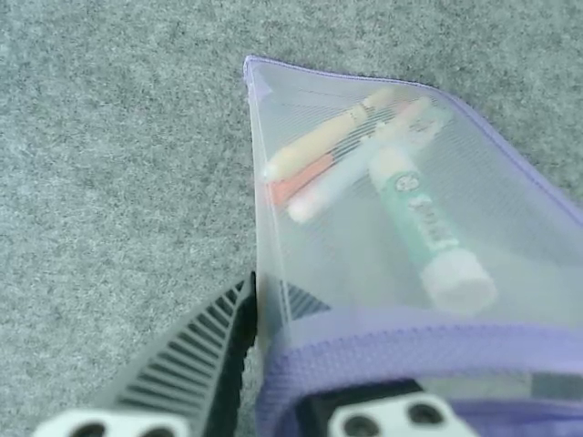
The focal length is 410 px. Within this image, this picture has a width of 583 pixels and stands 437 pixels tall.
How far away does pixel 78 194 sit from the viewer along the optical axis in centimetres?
24.8

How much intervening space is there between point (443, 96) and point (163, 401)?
0.824 feet

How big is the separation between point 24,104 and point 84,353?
15.3 cm

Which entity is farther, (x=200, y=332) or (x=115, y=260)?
(x=115, y=260)

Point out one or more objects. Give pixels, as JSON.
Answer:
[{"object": "glue stick", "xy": [424, 228]}, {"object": "mesh pouch", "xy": [364, 247]}]

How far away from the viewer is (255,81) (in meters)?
0.250

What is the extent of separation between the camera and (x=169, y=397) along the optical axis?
0.262 feet

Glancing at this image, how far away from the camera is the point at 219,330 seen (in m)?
0.101

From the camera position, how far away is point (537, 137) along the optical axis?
0.902 feet

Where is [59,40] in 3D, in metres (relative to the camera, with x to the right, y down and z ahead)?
(-0.136, -0.106, 0.243)

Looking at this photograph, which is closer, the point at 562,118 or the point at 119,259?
the point at 119,259

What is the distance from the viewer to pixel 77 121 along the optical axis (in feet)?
0.808

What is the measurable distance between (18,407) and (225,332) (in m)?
0.226

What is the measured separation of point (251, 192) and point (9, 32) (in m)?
0.170

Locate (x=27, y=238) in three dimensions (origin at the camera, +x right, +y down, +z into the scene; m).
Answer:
(-0.156, 0.011, 0.246)

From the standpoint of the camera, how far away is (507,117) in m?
0.272

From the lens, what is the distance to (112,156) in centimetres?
24.9

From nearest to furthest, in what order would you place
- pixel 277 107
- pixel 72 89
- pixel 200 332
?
pixel 200 332
pixel 277 107
pixel 72 89
